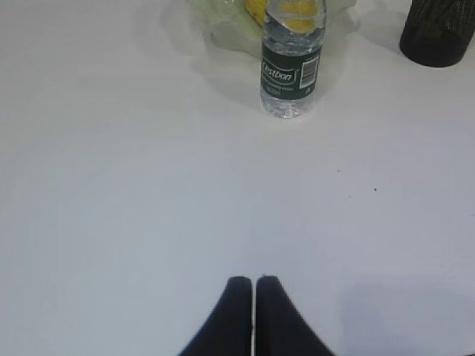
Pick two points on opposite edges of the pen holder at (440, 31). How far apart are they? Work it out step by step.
Actual size: about 7.8 cm
Opposite edges: (407, 17), (471, 38)
Size in the image = sqrt((471 - 407)^2 + (38 - 17)^2) = 67 px
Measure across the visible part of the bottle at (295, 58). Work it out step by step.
Actual size: about 5.7 cm
Opposite edges: (261, 55), (318, 60)
Size in the image = sqrt((318 - 261)^2 + (60 - 55)^2) = 57 px
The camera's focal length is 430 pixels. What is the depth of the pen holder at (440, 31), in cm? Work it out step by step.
Distance = focal length * actual size / size in the image = 430 * 7.8 / 67 = 50.1 cm
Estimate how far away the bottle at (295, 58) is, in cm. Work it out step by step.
Distance = focal length * actual size / size in the image = 430 * 5.7 / 57 = 43.0 cm
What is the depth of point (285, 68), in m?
0.42
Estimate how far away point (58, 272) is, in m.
0.37
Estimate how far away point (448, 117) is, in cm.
47.7
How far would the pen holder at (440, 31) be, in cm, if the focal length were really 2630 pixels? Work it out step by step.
Distance = focal length * actual size / size in the image = 2630 * 7.8 / 67 = 306.2 cm
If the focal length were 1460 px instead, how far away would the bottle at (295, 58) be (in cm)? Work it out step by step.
Distance = focal length * actual size / size in the image = 1460 * 5.7 / 57 = 146.0 cm
